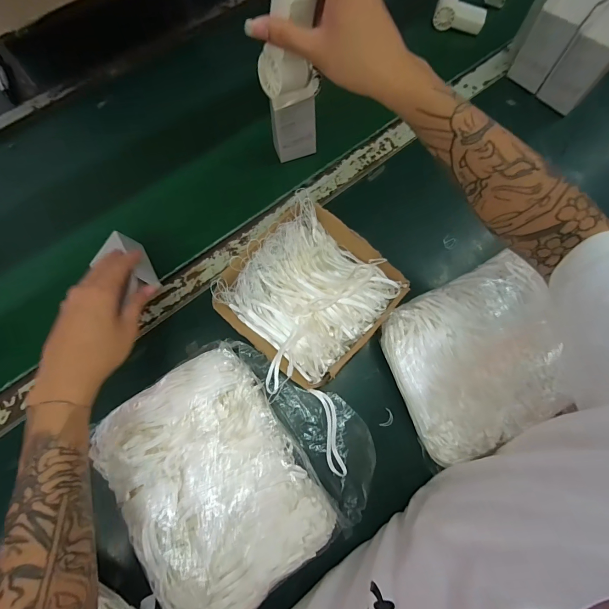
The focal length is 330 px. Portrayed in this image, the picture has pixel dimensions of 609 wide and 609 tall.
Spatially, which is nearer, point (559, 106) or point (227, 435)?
point (227, 435)

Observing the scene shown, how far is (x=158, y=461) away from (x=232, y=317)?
18.4 cm

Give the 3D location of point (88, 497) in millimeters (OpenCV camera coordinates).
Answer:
(-197, 176, 299)

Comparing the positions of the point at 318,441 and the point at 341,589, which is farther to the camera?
the point at 318,441

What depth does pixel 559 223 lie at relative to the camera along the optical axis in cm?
29.9

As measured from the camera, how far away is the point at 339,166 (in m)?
0.541

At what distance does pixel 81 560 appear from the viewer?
0.272 metres

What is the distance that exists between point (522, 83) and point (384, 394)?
59.6cm

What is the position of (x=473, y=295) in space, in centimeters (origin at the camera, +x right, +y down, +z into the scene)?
(21.4, -1.1, 41.9)

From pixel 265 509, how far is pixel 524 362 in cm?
35.5

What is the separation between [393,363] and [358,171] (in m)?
0.318

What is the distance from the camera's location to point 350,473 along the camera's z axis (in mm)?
396

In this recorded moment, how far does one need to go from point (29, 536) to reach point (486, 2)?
1.049 metres

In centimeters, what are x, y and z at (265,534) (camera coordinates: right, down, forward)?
(-4.0, 23.5, 33.4)

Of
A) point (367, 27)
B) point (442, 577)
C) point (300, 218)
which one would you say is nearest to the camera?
point (442, 577)

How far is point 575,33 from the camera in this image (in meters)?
0.495

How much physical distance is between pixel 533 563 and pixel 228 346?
329 millimetres

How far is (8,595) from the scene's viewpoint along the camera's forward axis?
0.784 ft

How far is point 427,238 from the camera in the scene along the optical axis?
564mm

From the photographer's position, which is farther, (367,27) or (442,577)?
(367,27)

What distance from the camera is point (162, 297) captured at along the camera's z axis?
472 millimetres

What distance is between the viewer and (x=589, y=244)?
28.8cm

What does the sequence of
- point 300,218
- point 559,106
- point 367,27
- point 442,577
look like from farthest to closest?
point 559,106 → point 300,218 → point 367,27 → point 442,577
